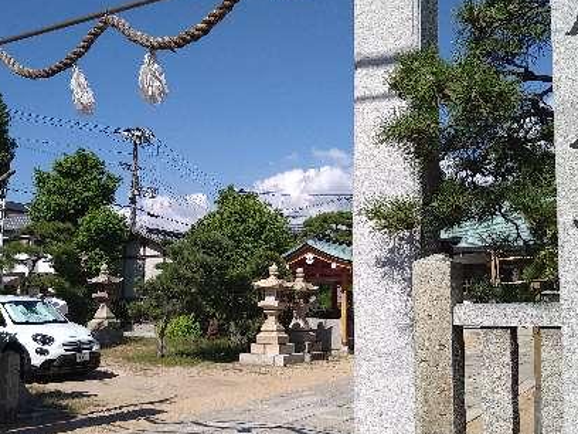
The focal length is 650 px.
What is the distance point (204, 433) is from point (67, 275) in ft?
56.9

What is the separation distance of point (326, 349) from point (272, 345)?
4.05 m

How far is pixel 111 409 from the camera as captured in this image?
951 cm

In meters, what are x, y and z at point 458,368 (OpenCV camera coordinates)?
(0.87, 0.78, 3.39)

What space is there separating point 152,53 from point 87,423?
5403 mm

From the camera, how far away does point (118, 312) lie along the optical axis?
2690 centimetres

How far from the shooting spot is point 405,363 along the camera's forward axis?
12.6 ft

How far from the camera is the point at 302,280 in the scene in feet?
64.2

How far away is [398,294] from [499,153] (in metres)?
1.15

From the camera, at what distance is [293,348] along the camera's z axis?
58.6 feet

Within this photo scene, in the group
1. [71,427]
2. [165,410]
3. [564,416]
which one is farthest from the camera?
[165,410]

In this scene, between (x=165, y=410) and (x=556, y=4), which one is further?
(x=165, y=410)

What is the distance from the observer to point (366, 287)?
13.2 feet

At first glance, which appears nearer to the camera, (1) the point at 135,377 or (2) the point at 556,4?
(2) the point at 556,4

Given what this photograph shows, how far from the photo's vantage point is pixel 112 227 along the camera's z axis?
2633 cm

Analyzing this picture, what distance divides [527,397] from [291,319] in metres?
11.3

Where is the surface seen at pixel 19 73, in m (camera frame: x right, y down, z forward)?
(-2.43, -1.30, 5.77)

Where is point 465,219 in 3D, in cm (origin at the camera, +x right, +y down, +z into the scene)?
(107, 2, 405)

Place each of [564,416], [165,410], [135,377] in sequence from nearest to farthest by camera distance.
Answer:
[564,416], [165,410], [135,377]

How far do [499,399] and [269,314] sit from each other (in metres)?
14.3

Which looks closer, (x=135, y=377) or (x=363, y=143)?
(x=363, y=143)

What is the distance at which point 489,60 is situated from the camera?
490 centimetres

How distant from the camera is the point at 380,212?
3.80 m
